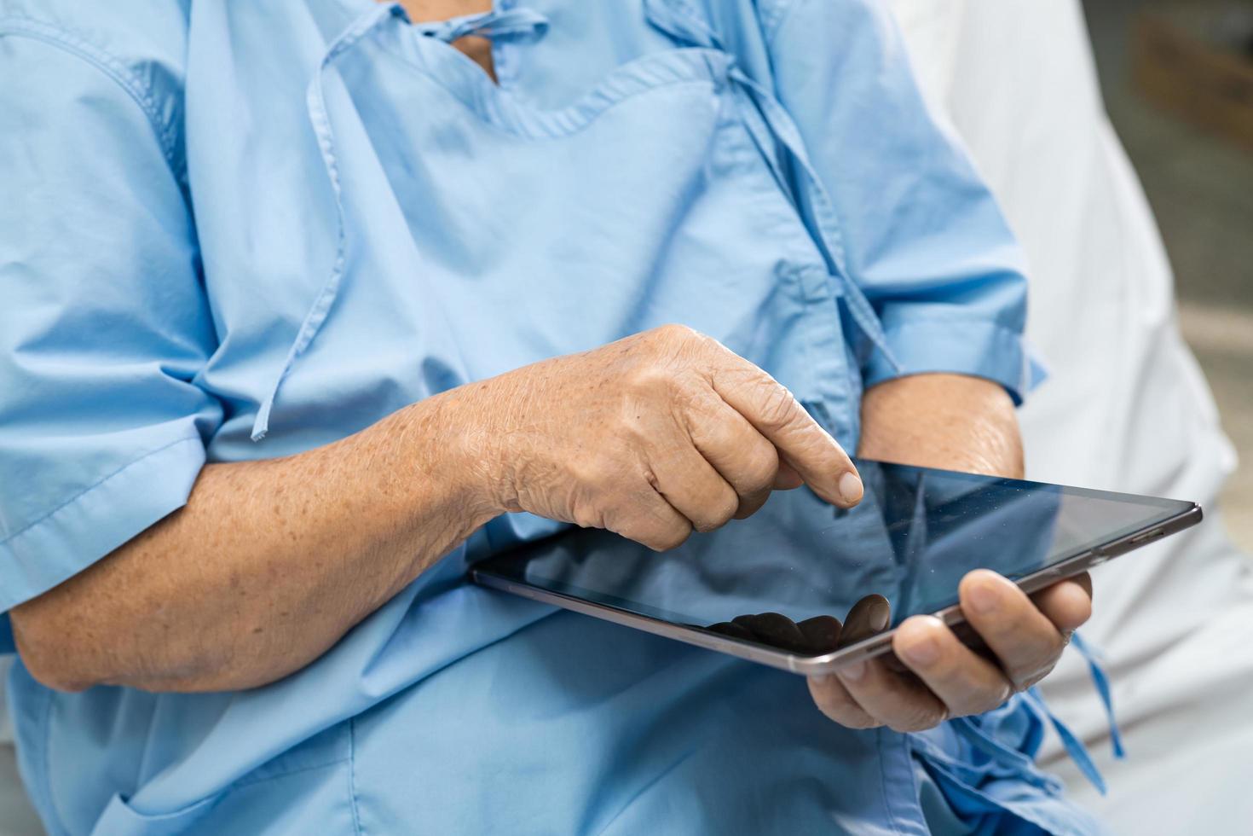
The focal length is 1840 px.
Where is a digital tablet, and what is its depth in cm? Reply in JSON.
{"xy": [836, 560], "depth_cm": 70.5}
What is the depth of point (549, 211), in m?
0.821
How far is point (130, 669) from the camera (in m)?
0.745
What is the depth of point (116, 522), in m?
0.716
